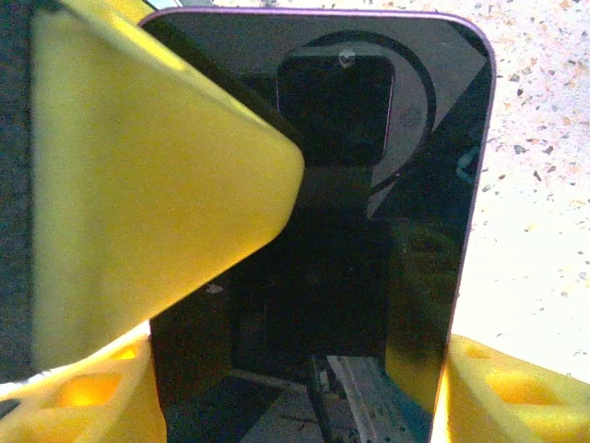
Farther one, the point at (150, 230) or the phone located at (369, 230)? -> It's the phone located at (369, 230).
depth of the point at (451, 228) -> Looks like 7.6 cm.
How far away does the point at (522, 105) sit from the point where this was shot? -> Close to 13.5 cm.
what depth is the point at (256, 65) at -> Looks like 6.8 cm.
